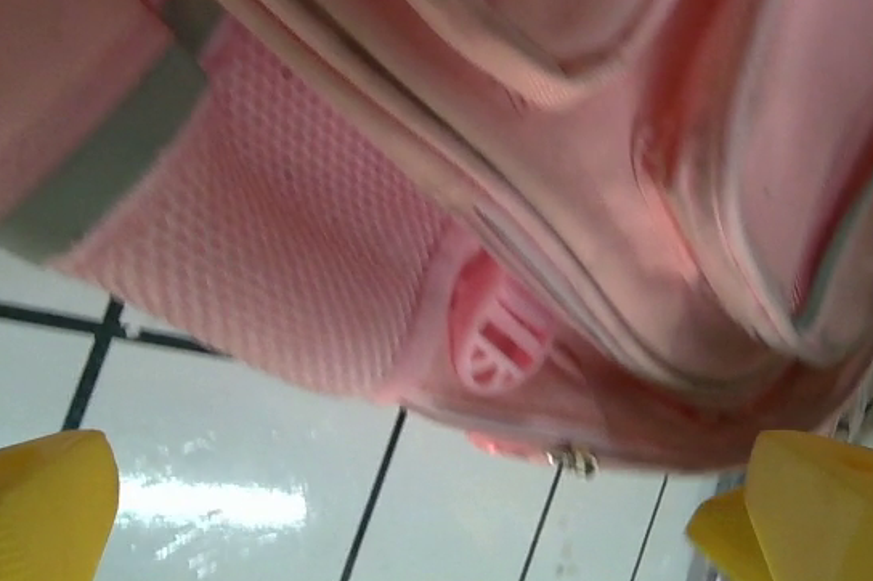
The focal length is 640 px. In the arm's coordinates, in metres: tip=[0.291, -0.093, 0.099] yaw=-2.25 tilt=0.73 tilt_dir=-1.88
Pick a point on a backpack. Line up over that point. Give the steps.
Backpack: pixel (523, 142)
Where the gripper would land: (287, 365)
Offset right in the picture ≈ 0.047 m
Offset up in the picture ≈ 0.043 m
Picture right, in the arm's axes = (cos(yaw), sin(yaw)) = (cos(-2.25), sin(-2.25)) = (-0.628, -0.778)
Picture up, in the arm's axes = (-sin(yaw), cos(yaw)) = (0.778, -0.628)
Move = offset right * picture right + offset up * picture up = 0.047 * (-0.628, -0.778) + 0.043 * (0.778, -0.628) = (0.004, -0.064) m
Goal = tip + move = (0.291, -0.093) + (0.004, -0.064) = (0.295, -0.157) m
Length of the move = sqrt(0.004^2 + (-0.064)^2) = 0.064 m
Already lined up (within 0.02 m)? 0.064 >= 0.02, so no
